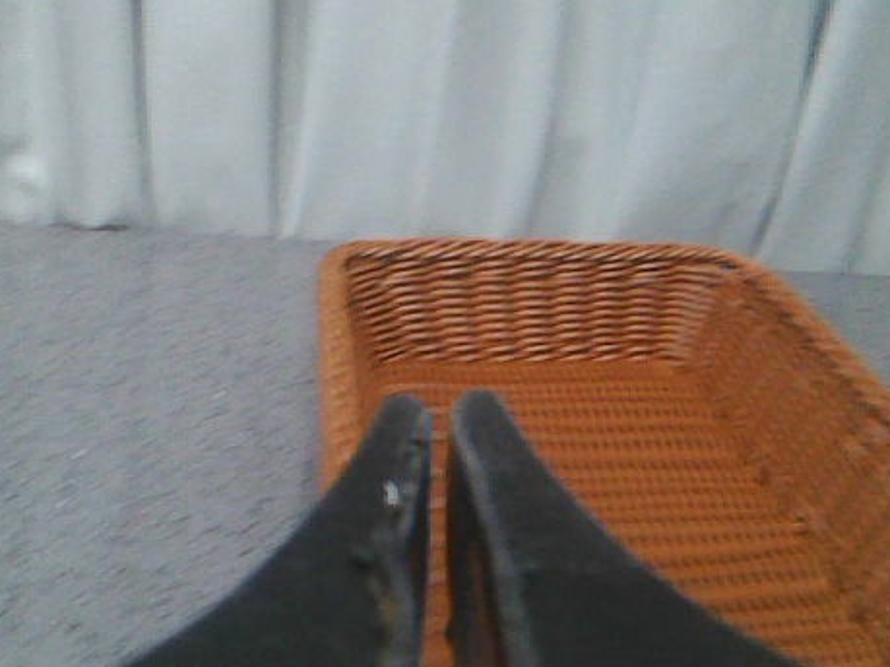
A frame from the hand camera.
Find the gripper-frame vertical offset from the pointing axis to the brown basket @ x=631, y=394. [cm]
down: 17.5 cm
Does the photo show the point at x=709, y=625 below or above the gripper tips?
below
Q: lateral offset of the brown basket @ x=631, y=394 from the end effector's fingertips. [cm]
right: 10.4 cm
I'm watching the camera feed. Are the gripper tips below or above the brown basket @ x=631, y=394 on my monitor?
below
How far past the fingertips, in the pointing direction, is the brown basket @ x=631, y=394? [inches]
13.0 in
